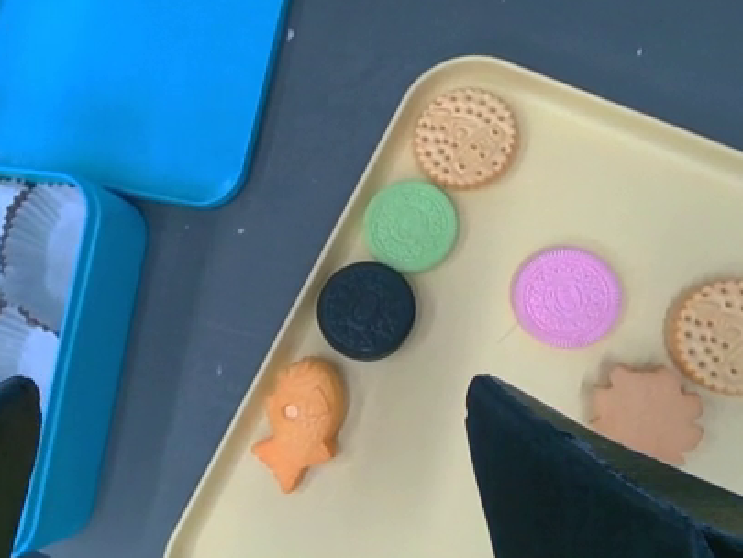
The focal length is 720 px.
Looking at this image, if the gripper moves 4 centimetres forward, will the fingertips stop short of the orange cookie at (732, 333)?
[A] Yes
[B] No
A
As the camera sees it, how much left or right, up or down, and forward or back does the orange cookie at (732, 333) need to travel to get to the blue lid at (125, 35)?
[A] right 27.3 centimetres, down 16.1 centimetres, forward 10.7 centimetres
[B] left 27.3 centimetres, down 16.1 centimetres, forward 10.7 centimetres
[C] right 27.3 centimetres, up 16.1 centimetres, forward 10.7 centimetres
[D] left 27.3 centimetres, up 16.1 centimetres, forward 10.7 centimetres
D
